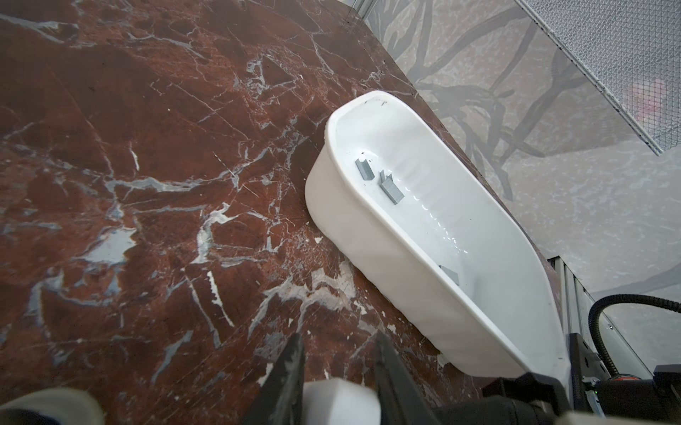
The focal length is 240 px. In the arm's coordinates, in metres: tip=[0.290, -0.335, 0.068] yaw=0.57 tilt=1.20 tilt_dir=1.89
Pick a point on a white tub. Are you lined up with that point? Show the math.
White tub: at (490, 322)
Going straight down, the gripper lands at: (280, 367)
Error right in the image ≈ 0.104 m
Error up in the image ≈ 0.020 m
Image right, in the arm's axes = (cos(yaw), sin(yaw)) = (cos(0.57), sin(0.57)) = (0.842, 0.540)
Image up, in the arm's axes = (-sin(yaw), cos(yaw)) = (-0.540, 0.842)
Move = error right × image right + error up × image up = 0.104 × (0.842, 0.540) + 0.020 × (-0.540, 0.842) = (0.077, 0.073) m
Goal = tip + move = (0.290, -0.335) + (0.077, 0.073) = (0.367, -0.262) m
Distance to move = √(0.077² + 0.073²) = 0.106 m
Lined up (within 0.02 m)? 0.106 ≥ 0.02, so no
